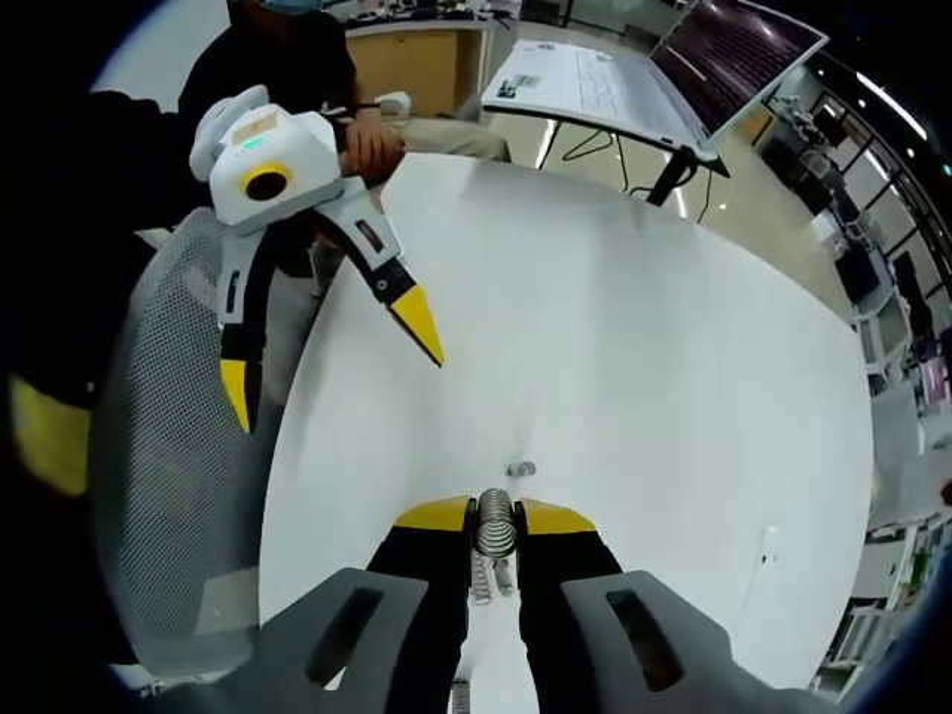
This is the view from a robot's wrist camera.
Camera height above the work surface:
27.0 cm
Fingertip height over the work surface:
13.2 cm
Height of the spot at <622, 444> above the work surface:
0.0 cm
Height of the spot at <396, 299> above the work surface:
11.6 cm
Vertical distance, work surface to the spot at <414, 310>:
11.1 cm
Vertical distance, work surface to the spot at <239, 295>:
13.6 cm
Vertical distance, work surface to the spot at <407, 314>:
11.1 cm
